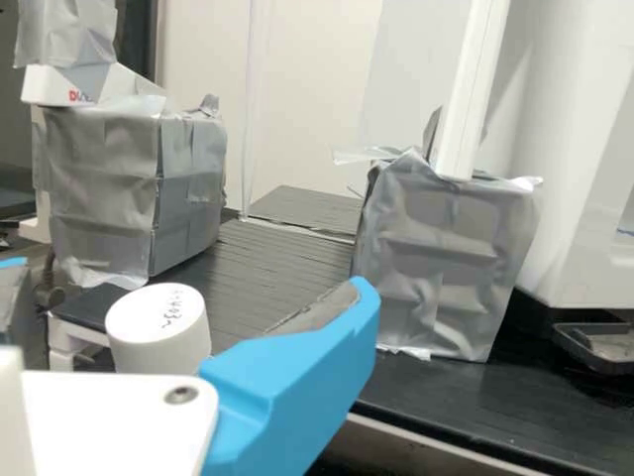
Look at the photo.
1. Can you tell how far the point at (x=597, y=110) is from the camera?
250 mm.
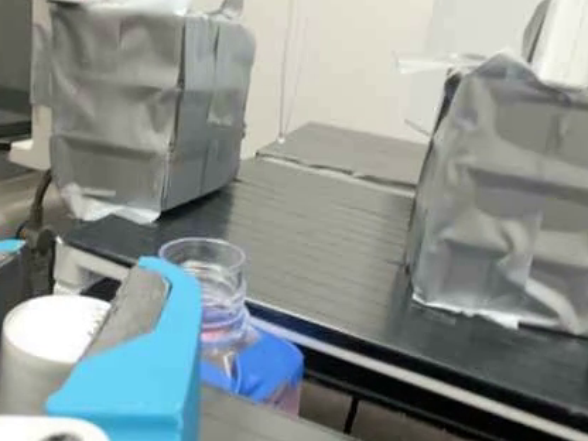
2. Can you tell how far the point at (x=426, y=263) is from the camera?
306 mm.
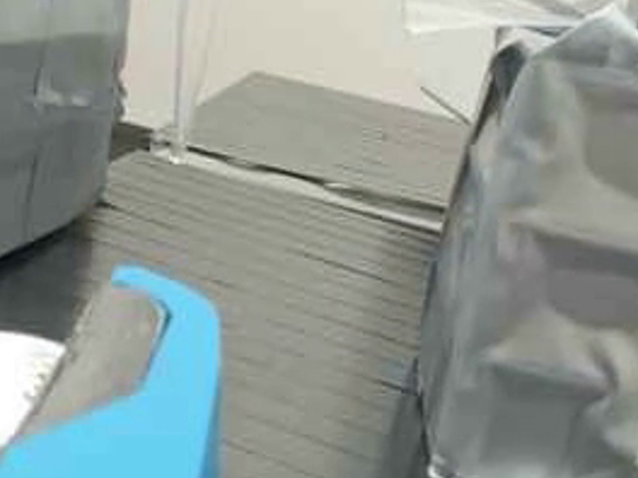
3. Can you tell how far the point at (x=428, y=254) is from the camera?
447 mm.
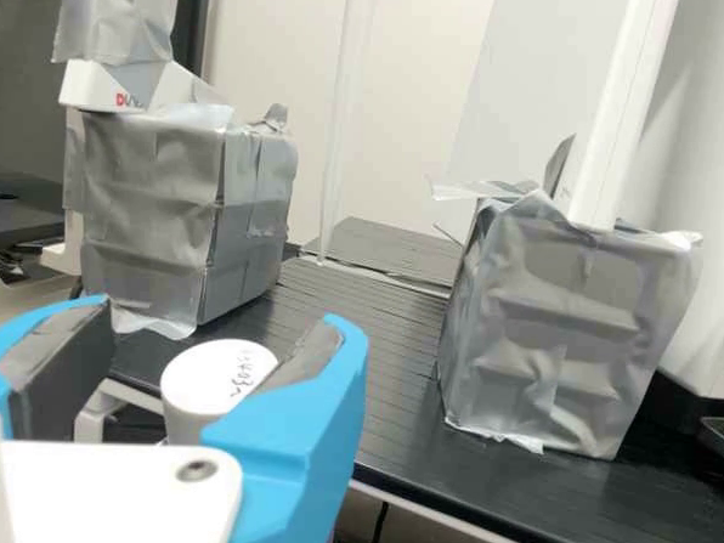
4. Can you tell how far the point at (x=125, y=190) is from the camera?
307 mm.
